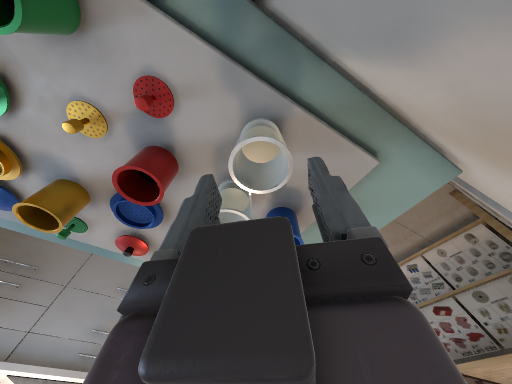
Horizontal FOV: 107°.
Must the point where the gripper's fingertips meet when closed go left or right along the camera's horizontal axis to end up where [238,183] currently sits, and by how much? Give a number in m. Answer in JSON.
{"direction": "left", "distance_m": 0.022}

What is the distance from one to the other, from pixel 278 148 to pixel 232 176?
0.069 m

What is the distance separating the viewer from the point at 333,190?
0.108m

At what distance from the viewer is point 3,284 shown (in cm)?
118.3

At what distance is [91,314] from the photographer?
128.8 cm

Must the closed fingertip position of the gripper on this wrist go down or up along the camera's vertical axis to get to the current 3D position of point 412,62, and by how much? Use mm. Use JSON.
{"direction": "up", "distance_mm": 49}

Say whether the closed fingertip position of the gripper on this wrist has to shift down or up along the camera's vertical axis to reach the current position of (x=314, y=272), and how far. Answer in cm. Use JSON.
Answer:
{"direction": "down", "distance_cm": 3.6}

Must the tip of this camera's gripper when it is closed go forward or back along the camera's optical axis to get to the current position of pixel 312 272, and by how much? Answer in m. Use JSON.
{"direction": "back", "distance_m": 0.095}

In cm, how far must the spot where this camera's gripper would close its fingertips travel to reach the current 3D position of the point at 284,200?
14.0

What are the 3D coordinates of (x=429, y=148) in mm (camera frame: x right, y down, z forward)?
(225, -56, 249)

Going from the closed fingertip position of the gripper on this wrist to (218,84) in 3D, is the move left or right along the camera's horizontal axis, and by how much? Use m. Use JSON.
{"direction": "left", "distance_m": 0.043}

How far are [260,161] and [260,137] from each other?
7.0cm

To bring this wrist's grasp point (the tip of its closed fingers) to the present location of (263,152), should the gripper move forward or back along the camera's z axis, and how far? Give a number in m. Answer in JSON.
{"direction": "forward", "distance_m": 0.062}

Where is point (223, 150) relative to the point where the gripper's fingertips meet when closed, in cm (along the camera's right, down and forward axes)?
(-4.6, -4.3, 8.6)

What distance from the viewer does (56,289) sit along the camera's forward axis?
50.62 inches

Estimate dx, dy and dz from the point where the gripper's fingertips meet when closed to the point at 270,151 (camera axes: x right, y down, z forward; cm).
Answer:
(1.2, -3.7, 6.1)

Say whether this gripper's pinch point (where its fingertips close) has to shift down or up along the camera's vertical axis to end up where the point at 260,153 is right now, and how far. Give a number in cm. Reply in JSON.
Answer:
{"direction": "up", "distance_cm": 3.5}

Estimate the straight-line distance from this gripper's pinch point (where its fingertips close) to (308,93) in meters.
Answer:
0.126

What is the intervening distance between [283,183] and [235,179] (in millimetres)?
46

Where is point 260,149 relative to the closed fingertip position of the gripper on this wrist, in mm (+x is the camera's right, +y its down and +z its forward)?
(1, -39, 60)
